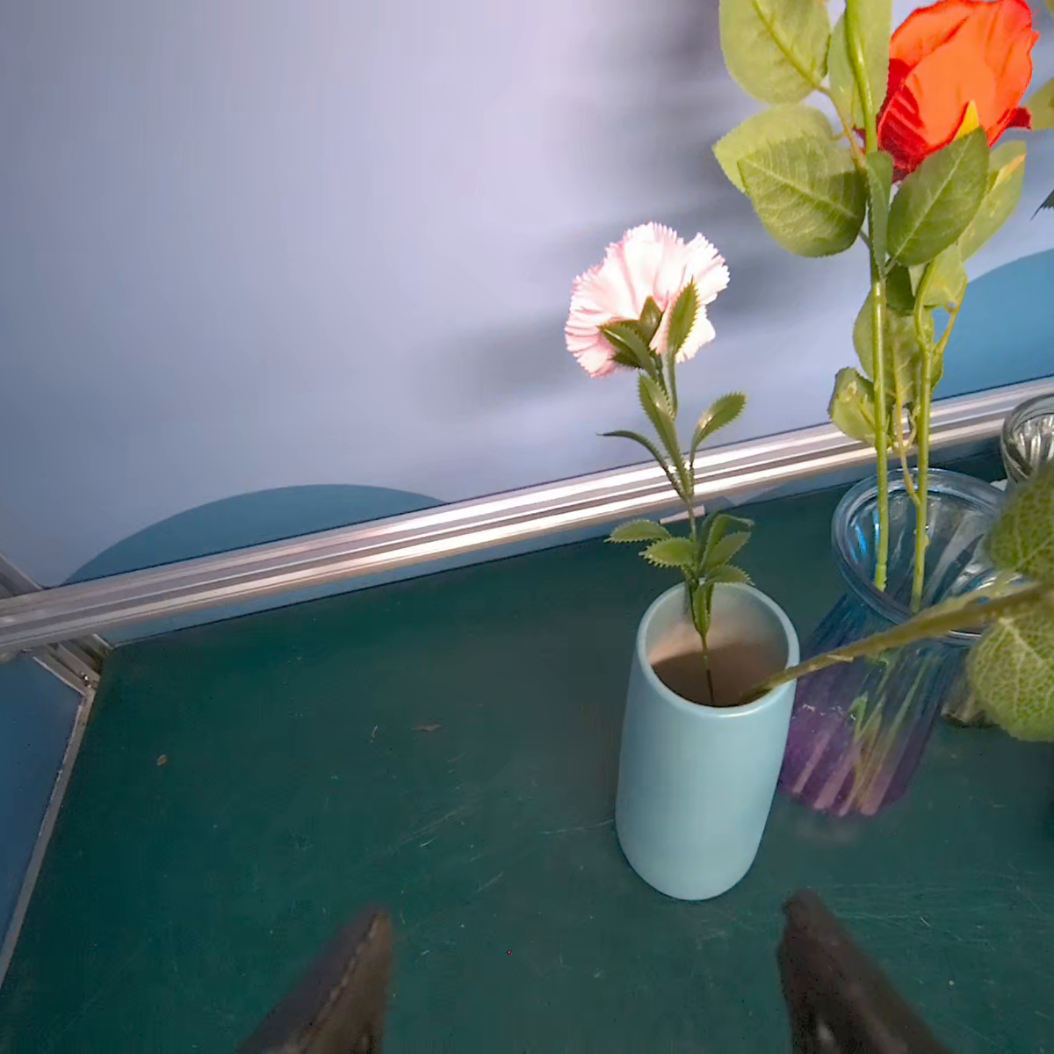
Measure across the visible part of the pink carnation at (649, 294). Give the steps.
Physical size ≈ 7.1 cm
Edge pixels: (569, 309), (728, 281)
Size in the image = sqrt((728 - 569)^2 + (309 - 281)^2) = 161 px
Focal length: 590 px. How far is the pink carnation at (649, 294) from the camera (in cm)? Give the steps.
Distance = focal length * physical size / size in the image = 590 * 7.1 / 161 = 26.0 cm
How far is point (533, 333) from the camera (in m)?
0.449
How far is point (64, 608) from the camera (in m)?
0.474
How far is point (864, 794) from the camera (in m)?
0.383
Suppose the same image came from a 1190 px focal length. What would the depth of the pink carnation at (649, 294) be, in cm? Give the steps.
Distance = focal length * physical size / size in the image = 1190 * 7.1 / 161 = 52.5 cm
